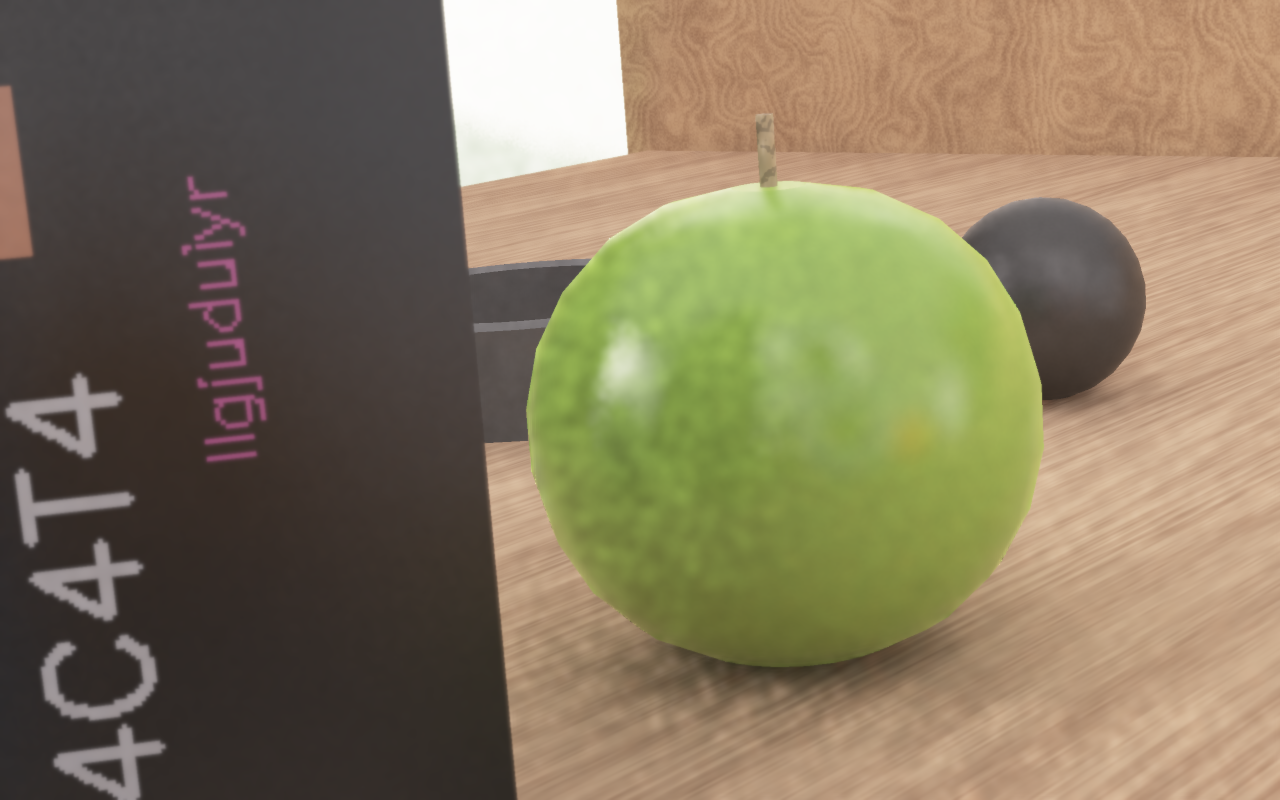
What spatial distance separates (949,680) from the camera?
31.7 cm

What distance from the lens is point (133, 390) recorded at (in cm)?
16.3

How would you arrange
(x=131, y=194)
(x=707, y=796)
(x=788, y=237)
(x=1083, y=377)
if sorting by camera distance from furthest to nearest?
(x=1083, y=377) > (x=788, y=237) > (x=707, y=796) > (x=131, y=194)

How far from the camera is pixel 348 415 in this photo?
0.546ft

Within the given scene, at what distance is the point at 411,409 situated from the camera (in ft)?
0.55

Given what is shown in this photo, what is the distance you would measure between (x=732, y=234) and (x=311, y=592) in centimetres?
14.7

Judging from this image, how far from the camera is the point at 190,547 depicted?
0.17m

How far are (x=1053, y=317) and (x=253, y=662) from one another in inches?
12.45

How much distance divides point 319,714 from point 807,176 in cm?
75.8

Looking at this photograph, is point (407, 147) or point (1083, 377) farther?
point (1083, 377)

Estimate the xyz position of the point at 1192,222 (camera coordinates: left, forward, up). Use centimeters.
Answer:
(-17.3, 71.6, 5.6)

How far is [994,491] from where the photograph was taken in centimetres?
30.6

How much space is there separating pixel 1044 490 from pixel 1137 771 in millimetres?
137

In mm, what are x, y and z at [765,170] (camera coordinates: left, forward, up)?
(-18, 321, 32)

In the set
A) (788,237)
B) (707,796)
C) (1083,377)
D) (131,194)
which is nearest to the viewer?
(131,194)

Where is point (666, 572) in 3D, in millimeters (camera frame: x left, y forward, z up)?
(-4, 304, -23)

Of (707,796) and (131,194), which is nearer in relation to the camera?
(131,194)

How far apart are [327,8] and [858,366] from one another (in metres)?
0.14

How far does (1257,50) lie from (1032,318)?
0.44m

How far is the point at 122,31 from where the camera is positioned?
6.24 inches

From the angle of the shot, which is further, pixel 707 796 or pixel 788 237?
pixel 788 237

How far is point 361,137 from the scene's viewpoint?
6.41 inches

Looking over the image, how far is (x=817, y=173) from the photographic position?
922 millimetres
